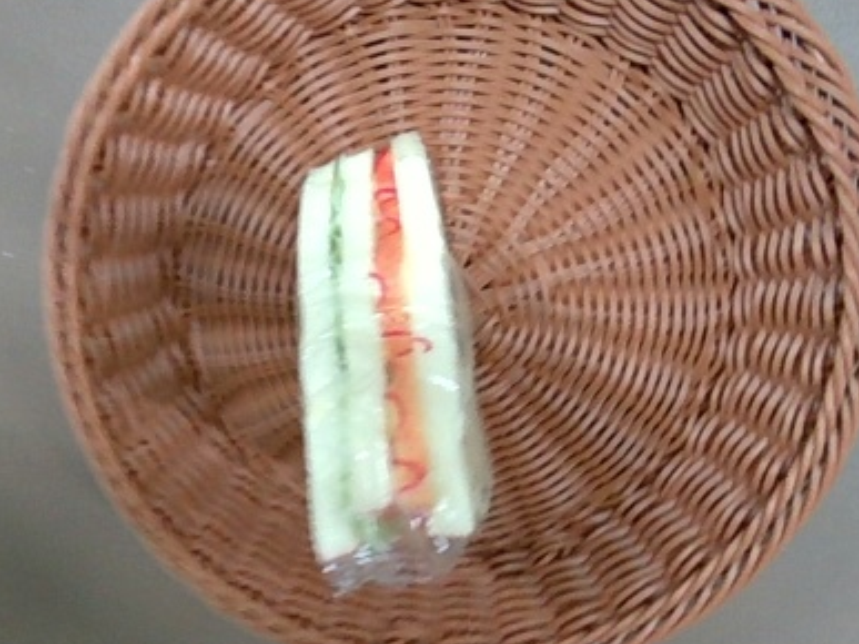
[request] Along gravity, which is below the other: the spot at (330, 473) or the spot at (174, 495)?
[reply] the spot at (174, 495)
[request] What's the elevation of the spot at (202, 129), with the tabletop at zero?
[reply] 1.6 cm
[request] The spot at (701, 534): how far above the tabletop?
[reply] 4.1 cm
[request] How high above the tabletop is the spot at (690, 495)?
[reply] 2.8 cm
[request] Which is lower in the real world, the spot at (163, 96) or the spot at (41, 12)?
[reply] the spot at (41, 12)
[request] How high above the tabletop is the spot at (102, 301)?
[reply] 4.0 cm
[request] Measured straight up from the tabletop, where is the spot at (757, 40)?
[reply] 5.4 cm
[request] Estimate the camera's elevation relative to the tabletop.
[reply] 35.1 cm
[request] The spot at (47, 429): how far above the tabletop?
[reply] 0.0 cm
